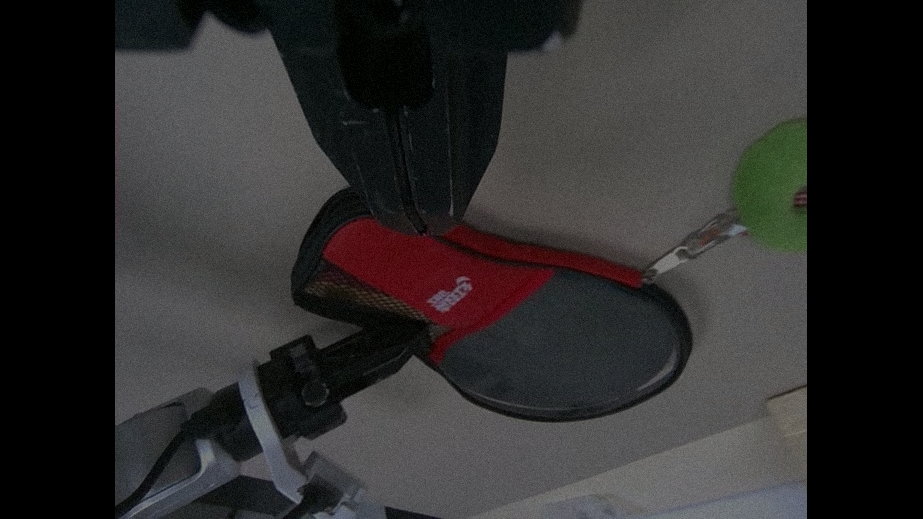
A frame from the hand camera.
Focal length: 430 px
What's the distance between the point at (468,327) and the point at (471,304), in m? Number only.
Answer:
0.027
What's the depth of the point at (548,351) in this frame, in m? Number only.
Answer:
0.311
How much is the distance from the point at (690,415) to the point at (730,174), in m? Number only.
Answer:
0.287
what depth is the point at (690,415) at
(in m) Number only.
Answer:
0.410
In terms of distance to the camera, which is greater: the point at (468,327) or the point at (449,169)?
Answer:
point at (468,327)
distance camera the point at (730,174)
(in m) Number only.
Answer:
0.219
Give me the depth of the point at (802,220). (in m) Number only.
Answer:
0.224
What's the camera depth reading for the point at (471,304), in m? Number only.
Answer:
0.268
